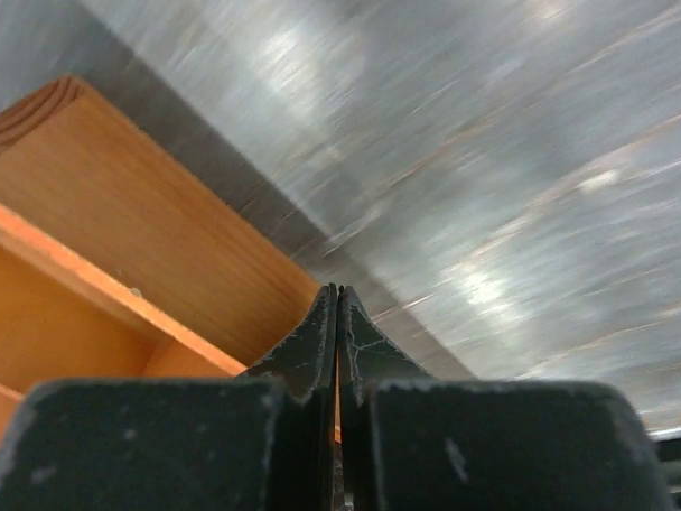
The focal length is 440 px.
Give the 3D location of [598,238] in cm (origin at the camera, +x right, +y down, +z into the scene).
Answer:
(8.1, -0.5, 13.6)

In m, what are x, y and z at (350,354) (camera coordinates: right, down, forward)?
(0.002, 0.020, 0.090)

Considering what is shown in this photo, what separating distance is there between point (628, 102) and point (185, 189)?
0.124 meters

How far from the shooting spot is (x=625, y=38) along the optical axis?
98 mm

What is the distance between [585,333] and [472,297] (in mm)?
48

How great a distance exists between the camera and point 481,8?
0.098 metres

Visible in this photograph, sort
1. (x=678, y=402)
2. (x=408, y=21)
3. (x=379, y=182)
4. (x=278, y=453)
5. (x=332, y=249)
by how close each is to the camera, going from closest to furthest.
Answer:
1. (x=278, y=453)
2. (x=408, y=21)
3. (x=379, y=182)
4. (x=332, y=249)
5. (x=678, y=402)

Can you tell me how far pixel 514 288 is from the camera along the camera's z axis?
6.08 inches

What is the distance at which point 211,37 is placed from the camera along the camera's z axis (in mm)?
110

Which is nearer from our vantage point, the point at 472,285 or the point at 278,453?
the point at 278,453

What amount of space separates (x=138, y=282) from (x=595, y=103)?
0.407 feet

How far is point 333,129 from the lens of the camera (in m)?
0.122

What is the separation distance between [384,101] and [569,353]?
0.129 m

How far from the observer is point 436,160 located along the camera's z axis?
0.125 m

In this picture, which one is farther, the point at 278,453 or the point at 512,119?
the point at 512,119

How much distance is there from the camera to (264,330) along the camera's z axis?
0.444ft

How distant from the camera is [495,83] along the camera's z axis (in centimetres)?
10.9

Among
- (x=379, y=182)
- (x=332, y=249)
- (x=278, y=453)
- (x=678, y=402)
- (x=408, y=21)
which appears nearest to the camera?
(x=278, y=453)

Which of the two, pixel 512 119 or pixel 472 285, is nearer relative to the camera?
pixel 512 119

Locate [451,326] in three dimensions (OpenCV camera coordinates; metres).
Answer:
(0.044, 0.028, 0.173)

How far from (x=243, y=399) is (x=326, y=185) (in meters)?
0.107

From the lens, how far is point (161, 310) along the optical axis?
0.366ft
